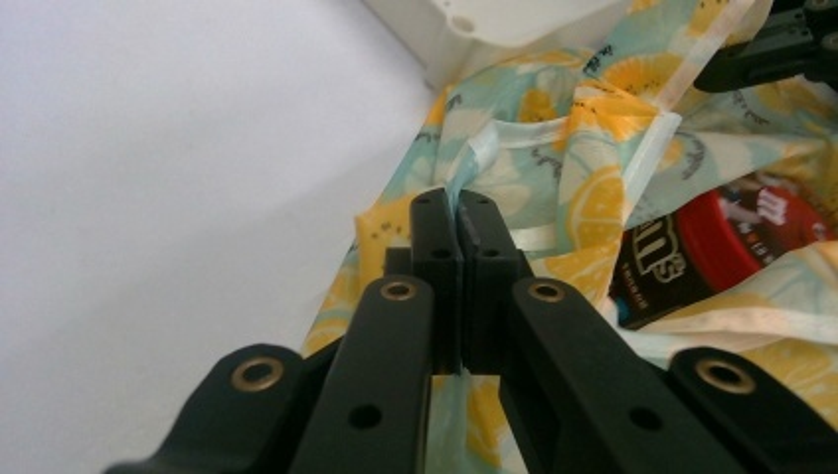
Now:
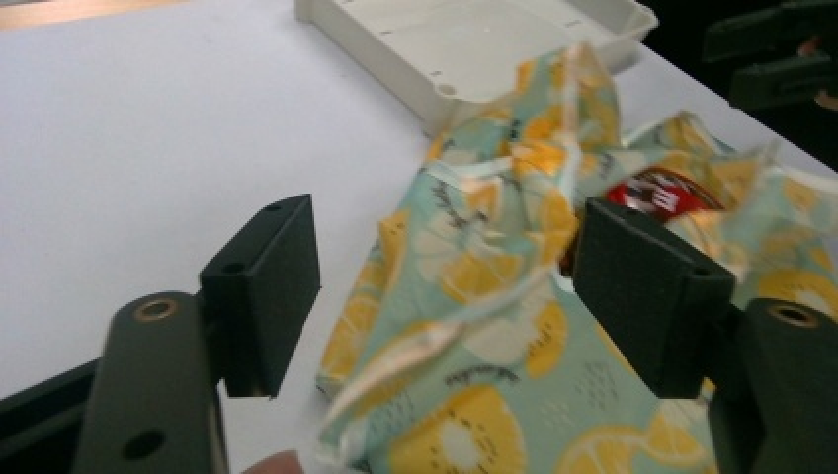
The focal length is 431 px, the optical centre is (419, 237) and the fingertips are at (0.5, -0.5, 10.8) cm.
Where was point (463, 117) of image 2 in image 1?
[479, 65]
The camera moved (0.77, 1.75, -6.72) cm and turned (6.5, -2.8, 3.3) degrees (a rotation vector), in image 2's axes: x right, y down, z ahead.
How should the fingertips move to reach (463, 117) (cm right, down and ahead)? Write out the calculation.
Same point in image 1: (479, 65)
Lens distortion: small
Corrected for the turn = (479, 65) rotated by (-6.5, 2.8, -3.3) degrees = (490, 115)
Disparity in x = 490 - 463 = 27 px
Pixels from centre = 490 - 419 = 71 px
Depth = (focal length * move right - pixels from centre * move ahead) / disparity = (431 * 0.77 - 71 * (-6.72)) / 27 = (331.87 - (-477.12)) / 27 = 808.99 / 27 = 30.0 cm
Right of the camera = (x - centre x) * depth / focal length = (463 - 419) * 30.0 / 431 = 3.1 cm
Down from the camera = (y - centre y) * depth / focal length = (117 - 237) * 30.0 / 431 = -8.4 cm
Offset = (right, down, depth) - fingertips = (3.1, -8.4, 30.0) - (0.5, -0.5, 10.8) = (2.6, -7.9, 19.2) cm
Would closing now pinch that exact spot? no
